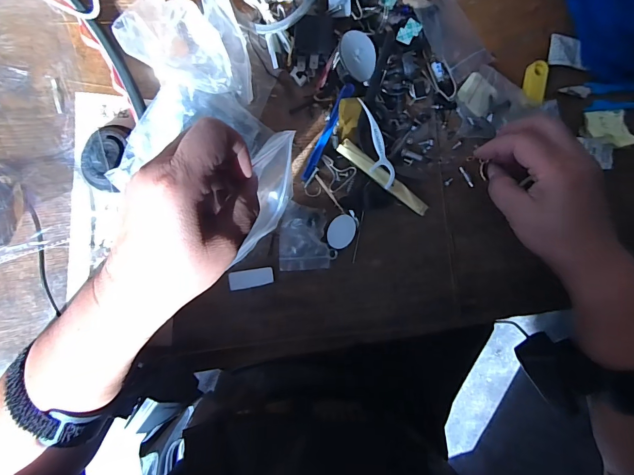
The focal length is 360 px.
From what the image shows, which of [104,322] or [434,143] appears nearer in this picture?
[104,322]

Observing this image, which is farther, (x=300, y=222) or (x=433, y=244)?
(x=433, y=244)

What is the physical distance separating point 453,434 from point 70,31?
129.9cm

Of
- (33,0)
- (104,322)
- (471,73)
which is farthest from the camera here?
(471,73)

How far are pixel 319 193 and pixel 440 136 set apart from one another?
0.118 m

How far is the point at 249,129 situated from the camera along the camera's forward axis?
0.286m

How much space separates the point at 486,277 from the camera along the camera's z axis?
32.4 cm

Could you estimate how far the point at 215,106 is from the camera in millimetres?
276

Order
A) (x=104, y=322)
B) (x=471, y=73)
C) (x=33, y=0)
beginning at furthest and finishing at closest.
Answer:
1. (x=471, y=73)
2. (x=33, y=0)
3. (x=104, y=322)

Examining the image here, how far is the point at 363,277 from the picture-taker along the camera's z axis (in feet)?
1.023

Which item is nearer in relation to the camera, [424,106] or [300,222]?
[300,222]

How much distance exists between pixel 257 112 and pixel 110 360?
0.209m

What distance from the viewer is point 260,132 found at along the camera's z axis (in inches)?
11.35

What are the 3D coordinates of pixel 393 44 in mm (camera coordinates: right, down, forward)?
(62, -159, 302)

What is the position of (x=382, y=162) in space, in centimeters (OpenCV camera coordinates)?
(5.3, -6.2, 29.8)

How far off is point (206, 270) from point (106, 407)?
118 millimetres

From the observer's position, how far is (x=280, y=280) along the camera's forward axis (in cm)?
29.7

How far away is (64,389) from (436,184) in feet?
1.006

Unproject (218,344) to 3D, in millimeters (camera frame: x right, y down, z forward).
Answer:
(-81, 88, 294)

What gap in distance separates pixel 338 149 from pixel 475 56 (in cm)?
14.7

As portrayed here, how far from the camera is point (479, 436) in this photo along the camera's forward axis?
1.113 m

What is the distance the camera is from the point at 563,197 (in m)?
0.252

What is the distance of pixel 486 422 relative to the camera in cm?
111.1
